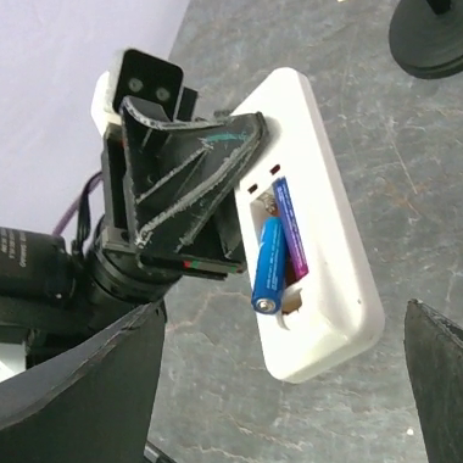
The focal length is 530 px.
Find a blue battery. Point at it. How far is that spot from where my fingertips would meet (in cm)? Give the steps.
Where the fingertips would meet: pixel (282, 315), depth: about 14.9 cm
Blue battery: pixel (269, 274), depth: about 18.9 cm
Forward = object depth - fingertip depth = 18.9 - 14.9 = 4.0 cm
Right of the fingertips: about -0.5 cm
Down from the fingertips: about -1.0 cm
Distance = sqrt(forward^2 + right^2 + down^2) = sqrt(4.0^2 + (-0.5)^2 + (-1.0)^2) = 4.2 cm
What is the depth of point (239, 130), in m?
0.216
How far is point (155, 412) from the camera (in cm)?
57.0
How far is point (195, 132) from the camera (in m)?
0.246
